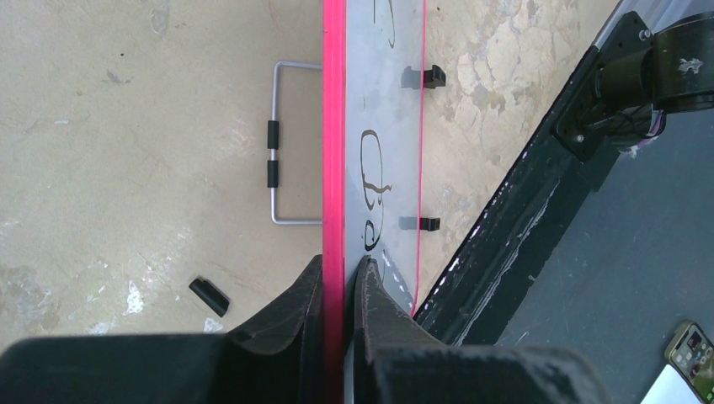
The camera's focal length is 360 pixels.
The surface at (587, 332) and the surface at (378, 45): which is further from the camera?
=> the surface at (587, 332)
Which is the more faraway one, the surface at (557, 160) or the surface at (660, 36)?
=> the surface at (557, 160)
how far apart the surface at (246, 217) and the surface at (378, 45)
(in mm)
=> around 232 millimetres
Looking at this photo, is the surface at (88, 68) or the surface at (578, 91) farther from where the picture was taken?
=> the surface at (578, 91)
How far does the surface at (246, 217) lie from the point of view of this shot (mm)?
=> around 338 millimetres
what's the real distance the surface at (660, 36) to the surface at (578, 91)
(in mm)
=> around 99 millimetres
Say how far the surface at (587, 332) is from the surface at (88, 68). (in mm)
=> around 634 millimetres
